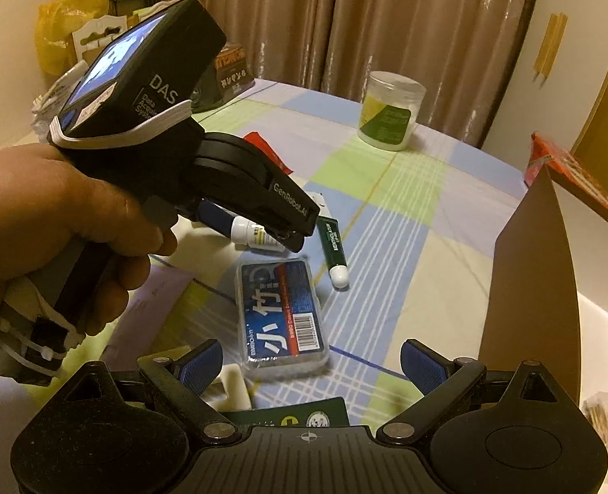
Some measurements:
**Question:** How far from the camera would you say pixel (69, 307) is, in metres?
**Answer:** 0.095m

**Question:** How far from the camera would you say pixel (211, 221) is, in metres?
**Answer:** 0.249m

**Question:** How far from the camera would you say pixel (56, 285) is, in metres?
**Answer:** 0.087m

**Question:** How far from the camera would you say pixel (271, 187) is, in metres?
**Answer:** 0.137m

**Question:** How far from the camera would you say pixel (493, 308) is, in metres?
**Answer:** 0.232m

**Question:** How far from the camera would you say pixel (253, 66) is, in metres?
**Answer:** 1.371m

